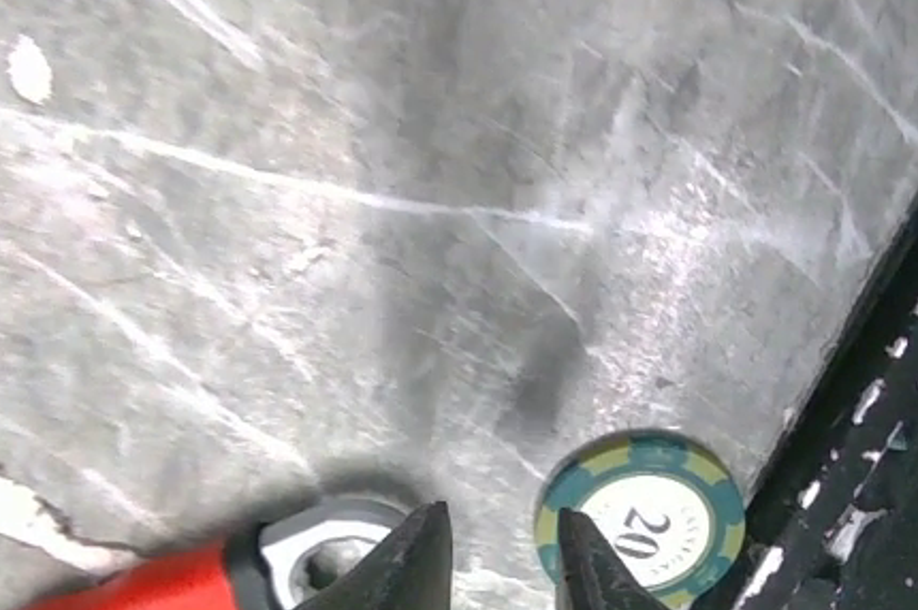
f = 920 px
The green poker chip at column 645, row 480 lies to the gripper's right.
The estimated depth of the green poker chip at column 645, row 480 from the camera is 0.16 metres.
